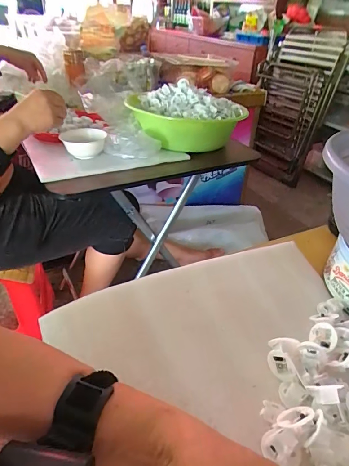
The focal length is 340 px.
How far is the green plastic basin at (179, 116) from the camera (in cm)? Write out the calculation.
Opposite edges: (127, 96), (227, 142)
Actual size ≈ 31.7 cm
Apparent size = √((227 − 127)² + (142 − 96)²) = 110 px
Depth = focal length × actual size / apparent size = 340 × 31.7 / 110 = 98.0 cm
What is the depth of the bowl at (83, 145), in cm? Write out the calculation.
Opposite edges: (59, 138), (106, 138)
Actual size ≈ 11.7 cm
Apparent size = 106 − 59 = 47 px
Depth = focal length × actual size / apparent size = 340 × 11.7 / 47 = 84.6 cm
